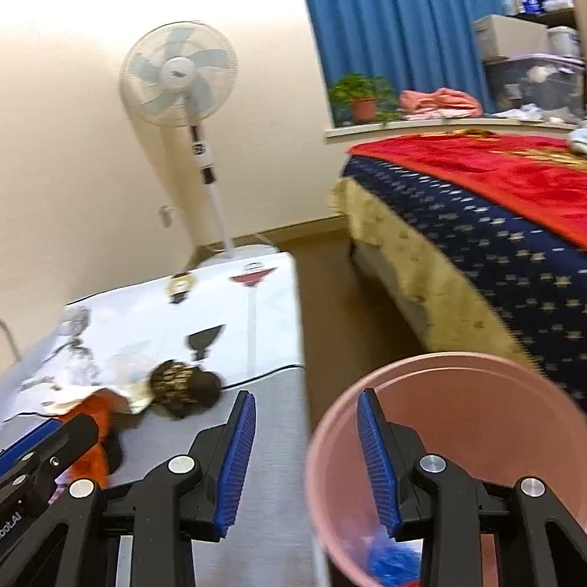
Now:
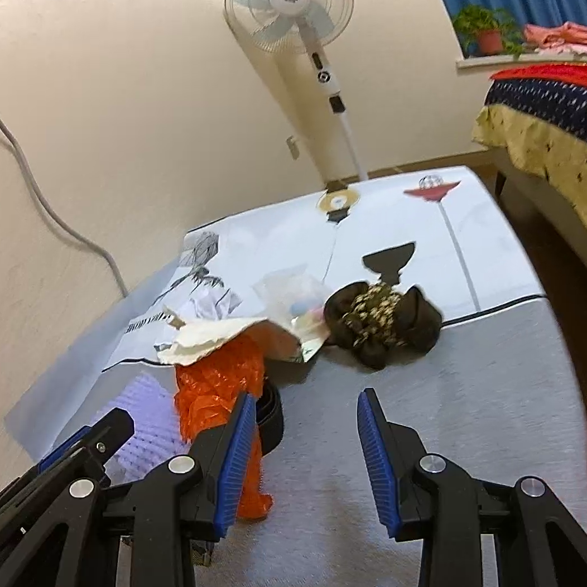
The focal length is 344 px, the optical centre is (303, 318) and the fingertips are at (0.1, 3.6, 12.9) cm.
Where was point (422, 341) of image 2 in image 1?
[206, 400]
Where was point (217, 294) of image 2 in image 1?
[84, 365]
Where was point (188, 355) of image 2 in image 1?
[64, 408]
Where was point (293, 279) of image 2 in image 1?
[134, 355]
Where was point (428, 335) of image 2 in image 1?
[210, 396]
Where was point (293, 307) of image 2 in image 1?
[132, 376]
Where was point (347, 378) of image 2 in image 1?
[165, 424]
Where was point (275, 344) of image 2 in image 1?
[115, 402]
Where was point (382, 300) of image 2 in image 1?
[180, 373]
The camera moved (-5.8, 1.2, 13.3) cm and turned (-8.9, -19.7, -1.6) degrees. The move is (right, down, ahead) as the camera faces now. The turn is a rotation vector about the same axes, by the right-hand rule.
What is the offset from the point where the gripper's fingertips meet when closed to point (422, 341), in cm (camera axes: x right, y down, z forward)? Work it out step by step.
Same point in image 1: (206, 400)
Lens distortion: too large to triangulate
Estimated depth ≈ 21.3 cm
Right of the camera ≈ 7.7 cm
Down from the camera ≈ 1.5 cm
Offset = (right, down, depth) - fingertips = (7.7, 1.5, 21.3) - (0.1, 3.6, 12.9) = (7.6, -2.1, 8.4) cm
Between the fingers? no
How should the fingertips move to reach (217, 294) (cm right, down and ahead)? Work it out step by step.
Same point in image 1: (84, 365)
Lens distortion: too large to triangulate
Estimated depth ≈ 33.5 cm
Right of the camera ≈ -8.6 cm
Down from the camera ≈ -2.4 cm
Offset = (right, down, depth) - fingertips = (-8.6, -2.4, 33.5) - (0.1, 3.6, 12.9) = (-8.7, -6.0, 20.6) cm
Between the fingers? no
